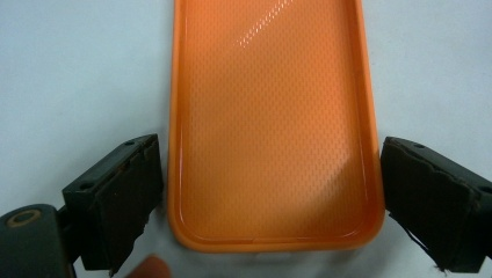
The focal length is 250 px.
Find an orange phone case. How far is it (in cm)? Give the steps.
Position in the image: (276, 133)
Edges: (171, 126), (375, 126)
Apparent span = 375 - 171 = 204 px
Real span: about 7.2 cm
Depth = focal length * real span / apparent span = 250 * 7.2 / 204 = 8.8 cm
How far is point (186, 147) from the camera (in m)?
0.092
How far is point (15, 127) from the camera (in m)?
0.101
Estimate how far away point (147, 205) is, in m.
0.078
